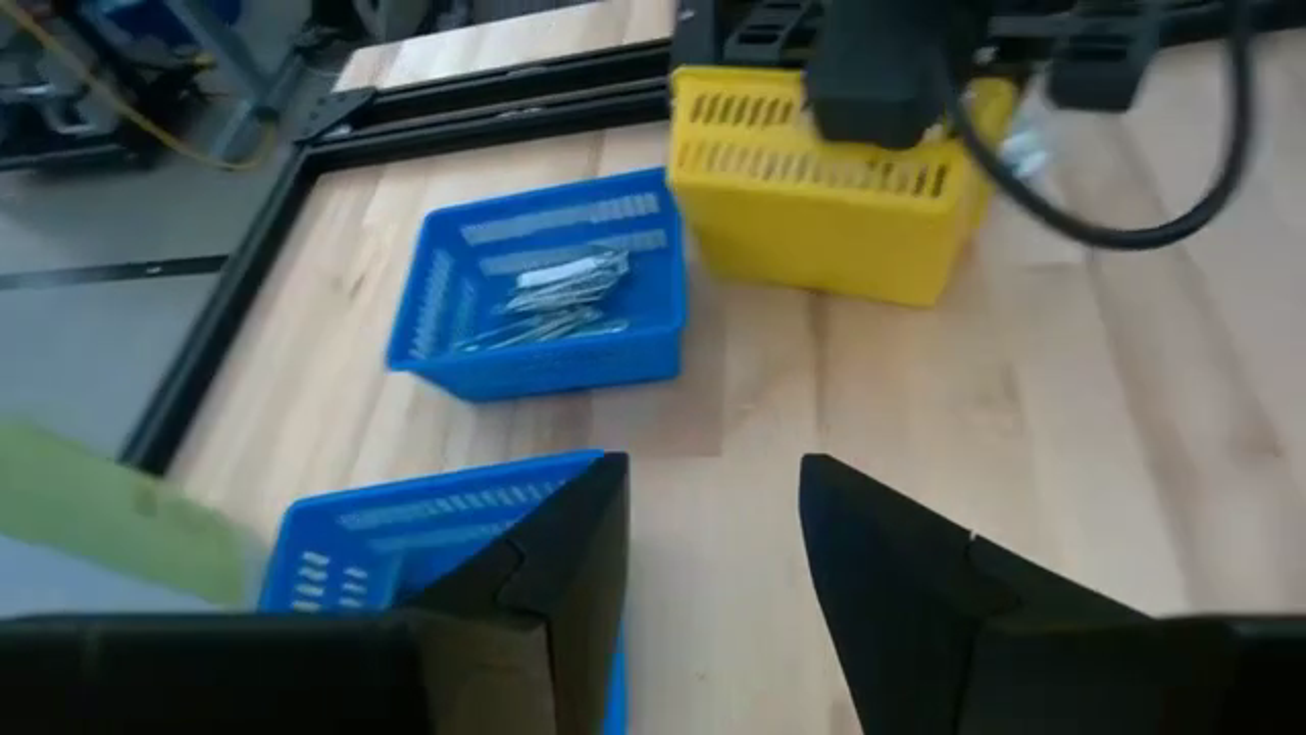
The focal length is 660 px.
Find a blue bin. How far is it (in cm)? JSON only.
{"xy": [378, 540], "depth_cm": 31.2}
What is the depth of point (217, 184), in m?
2.296
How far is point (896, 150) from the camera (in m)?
0.254
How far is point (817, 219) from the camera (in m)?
0.301
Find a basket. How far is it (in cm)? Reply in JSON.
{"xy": [496, 237], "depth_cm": 39.0}
